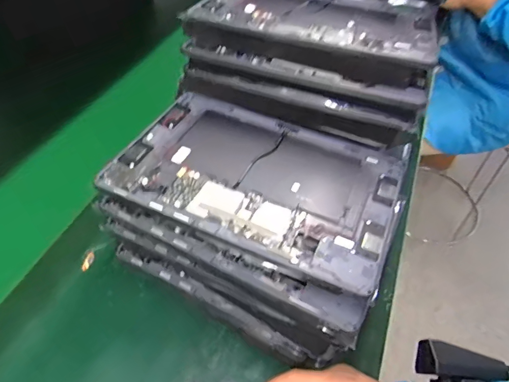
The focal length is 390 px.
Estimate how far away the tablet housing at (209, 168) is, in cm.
37.7
